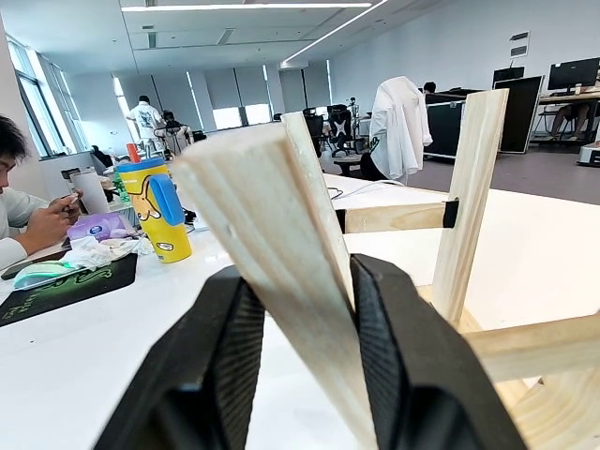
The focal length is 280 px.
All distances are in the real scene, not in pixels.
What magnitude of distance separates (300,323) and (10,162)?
1.22 metres

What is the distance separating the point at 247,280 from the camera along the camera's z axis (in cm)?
7.7

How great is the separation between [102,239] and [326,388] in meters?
0.79

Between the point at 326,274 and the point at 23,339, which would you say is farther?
the point at 23,339

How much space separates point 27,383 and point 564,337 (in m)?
0.51

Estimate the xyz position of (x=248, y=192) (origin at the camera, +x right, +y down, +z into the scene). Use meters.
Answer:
(-0.014, -0.013, 0.068)

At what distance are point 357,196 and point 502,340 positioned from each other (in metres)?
0.71

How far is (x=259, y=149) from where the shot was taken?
0.210 feet

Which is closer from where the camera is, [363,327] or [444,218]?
[363,327]

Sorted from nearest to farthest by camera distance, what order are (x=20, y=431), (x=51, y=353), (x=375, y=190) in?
(x=20, y=431), (x=51, y=353), (x=375, y=190)

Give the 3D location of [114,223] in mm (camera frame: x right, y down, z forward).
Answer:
(-492, -58, 732)

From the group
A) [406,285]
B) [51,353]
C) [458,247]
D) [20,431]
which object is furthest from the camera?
[51,353]

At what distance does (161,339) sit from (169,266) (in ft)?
1.91

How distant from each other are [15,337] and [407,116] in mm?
2096

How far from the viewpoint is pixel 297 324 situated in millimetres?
84

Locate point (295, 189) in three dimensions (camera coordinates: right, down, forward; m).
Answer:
(-0.002, -0.013, 0.068)

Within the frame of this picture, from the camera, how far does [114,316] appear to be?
449 millimetres

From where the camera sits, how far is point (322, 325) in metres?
0.08

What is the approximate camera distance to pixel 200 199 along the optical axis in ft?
0.23

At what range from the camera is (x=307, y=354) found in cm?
9.0

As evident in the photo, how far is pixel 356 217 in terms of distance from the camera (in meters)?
0.22

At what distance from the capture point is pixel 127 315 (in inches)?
17.56
